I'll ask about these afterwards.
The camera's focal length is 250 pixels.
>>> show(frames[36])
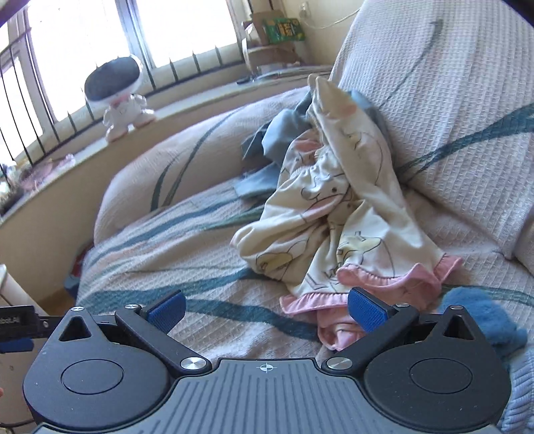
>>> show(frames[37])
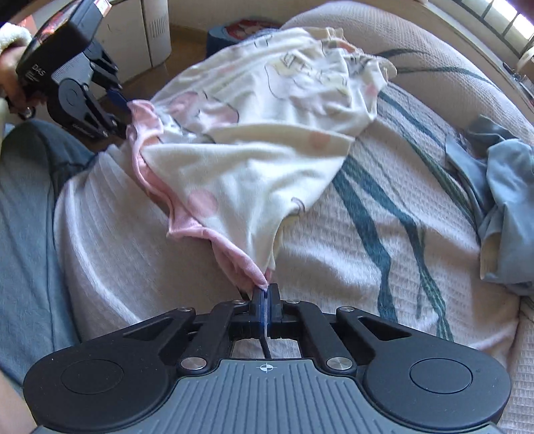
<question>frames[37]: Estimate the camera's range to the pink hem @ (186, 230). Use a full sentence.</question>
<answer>In camera coordinates, the pink hem @ (186, 230) has a depth of 14.8 centimeters.</answer>
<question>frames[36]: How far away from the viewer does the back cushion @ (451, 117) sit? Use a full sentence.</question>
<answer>The camera is separated from the back cushion @ (451, 117) by 23.2 centimeters.</answer>
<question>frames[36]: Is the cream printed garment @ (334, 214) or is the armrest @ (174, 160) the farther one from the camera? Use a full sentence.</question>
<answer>Of the cream printed garment @ (334, 214) and the armrest @ (174, 160), the more remote from the camera is the armrest.</answer>
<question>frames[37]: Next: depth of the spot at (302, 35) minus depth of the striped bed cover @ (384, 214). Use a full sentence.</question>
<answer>The depth of the spot at (302, 35) exceeds that of the striped bed cover @ (384, 214) by 7.1 centimeters.</answer>
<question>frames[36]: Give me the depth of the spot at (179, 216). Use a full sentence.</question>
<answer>The spot at (179, 216) is at a depth of 40.8 centimeters.</answer>
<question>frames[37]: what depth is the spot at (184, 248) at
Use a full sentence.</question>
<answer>The depth of the spot at (184, 248) is 15.8 centimeters.</answer>
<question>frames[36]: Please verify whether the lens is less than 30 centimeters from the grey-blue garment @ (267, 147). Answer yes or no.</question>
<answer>No.</answer>
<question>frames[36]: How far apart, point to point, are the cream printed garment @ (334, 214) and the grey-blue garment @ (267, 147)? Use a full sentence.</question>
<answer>Measured point to point, the cream printed garment @ (334, 214) and the grey-blue garment @ (267, 147) are 16.9 centimeters apart.</answer>
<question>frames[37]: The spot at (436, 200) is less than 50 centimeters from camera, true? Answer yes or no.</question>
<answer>Yes.</answer>
